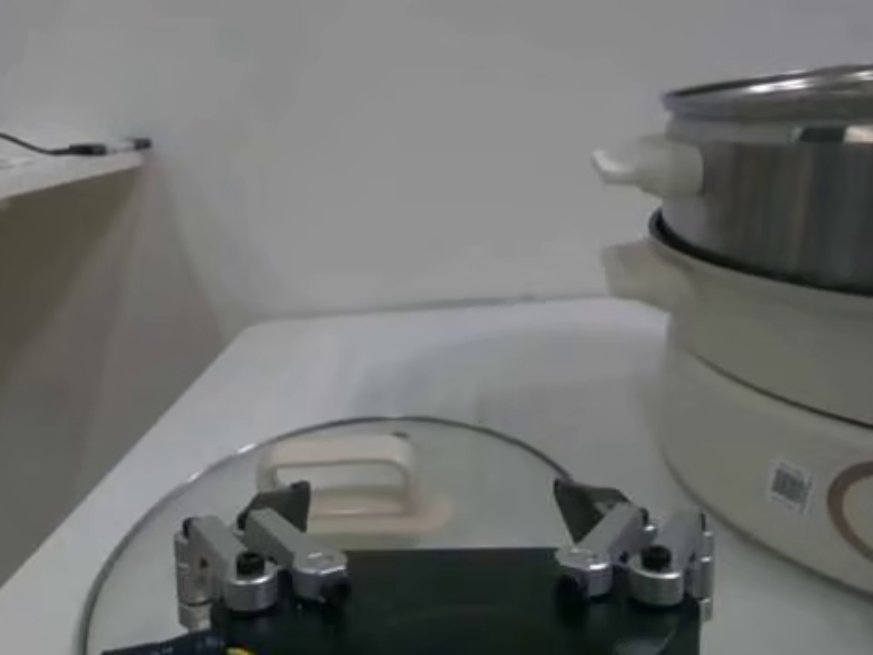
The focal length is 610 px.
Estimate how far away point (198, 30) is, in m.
0.63
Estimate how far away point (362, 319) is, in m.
0.70
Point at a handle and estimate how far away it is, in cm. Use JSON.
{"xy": [654, 164], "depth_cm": 29.7}
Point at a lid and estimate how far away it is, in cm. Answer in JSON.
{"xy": [382, 462], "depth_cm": 30.9}
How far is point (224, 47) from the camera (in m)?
0.63
